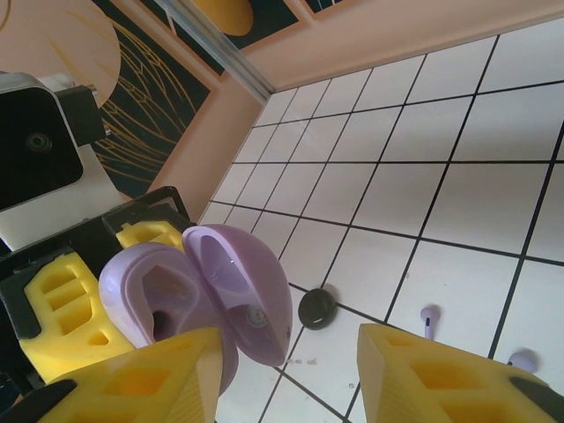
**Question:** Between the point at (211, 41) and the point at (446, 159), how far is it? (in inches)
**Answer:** 24.1 inches

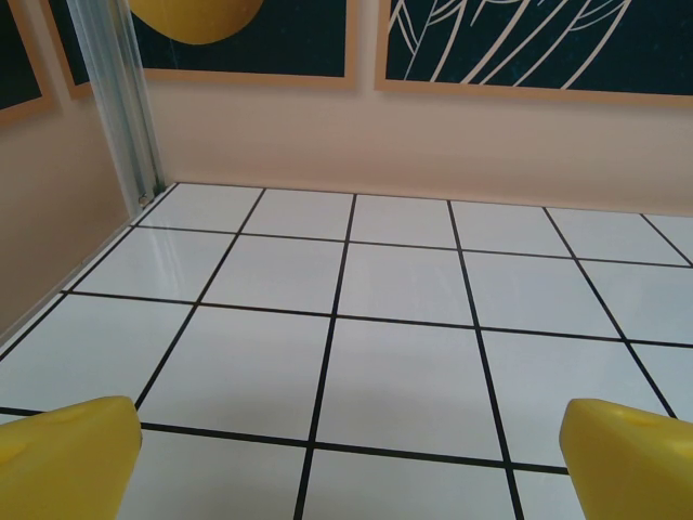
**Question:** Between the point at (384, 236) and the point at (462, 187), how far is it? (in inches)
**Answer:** 5.8 inches

